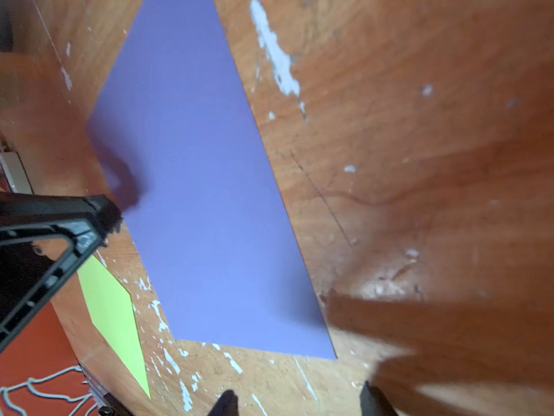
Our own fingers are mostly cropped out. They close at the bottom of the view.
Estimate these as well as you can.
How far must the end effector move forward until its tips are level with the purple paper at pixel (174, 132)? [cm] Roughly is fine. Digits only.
7
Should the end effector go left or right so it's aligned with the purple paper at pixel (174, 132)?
left
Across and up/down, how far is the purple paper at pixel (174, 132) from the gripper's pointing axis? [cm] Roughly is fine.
left by 6 / up by 7
